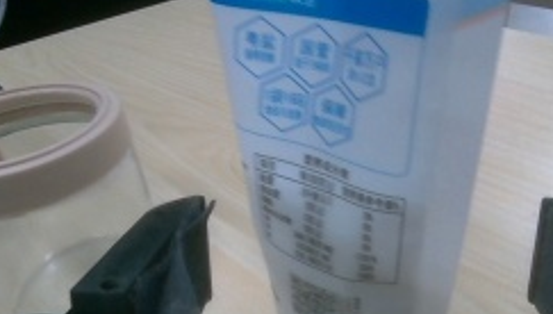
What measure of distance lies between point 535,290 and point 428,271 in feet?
0.08

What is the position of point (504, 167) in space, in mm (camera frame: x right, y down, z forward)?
(143, 6, 300)

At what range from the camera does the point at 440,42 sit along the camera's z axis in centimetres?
8.6

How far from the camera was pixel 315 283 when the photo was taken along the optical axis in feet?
0.42

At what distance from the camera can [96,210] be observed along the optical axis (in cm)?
19.5

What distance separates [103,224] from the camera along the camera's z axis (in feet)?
0.66

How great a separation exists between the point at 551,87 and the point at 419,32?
0.35 m

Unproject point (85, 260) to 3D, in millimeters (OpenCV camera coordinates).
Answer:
(-76, 42, 203)

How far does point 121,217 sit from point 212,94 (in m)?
0.23

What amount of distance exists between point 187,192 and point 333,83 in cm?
22.2

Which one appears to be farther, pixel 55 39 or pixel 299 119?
pixel 55 39

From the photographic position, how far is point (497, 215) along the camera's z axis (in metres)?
0.26

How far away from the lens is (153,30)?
0.58 meters

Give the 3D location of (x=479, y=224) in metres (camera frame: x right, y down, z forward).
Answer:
(0.111, 0.037, 0.260)

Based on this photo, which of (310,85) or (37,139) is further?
(37,139)

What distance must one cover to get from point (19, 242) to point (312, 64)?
0.455ft

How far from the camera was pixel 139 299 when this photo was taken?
7.0 centimetres

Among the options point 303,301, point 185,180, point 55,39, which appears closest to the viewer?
point 303,301

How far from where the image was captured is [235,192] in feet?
1.01

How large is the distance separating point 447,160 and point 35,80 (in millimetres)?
472

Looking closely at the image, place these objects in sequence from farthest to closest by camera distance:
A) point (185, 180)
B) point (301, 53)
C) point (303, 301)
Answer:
point (185, 180) → point (303, 301) → point (301, 53)

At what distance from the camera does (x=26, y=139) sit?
0.23m
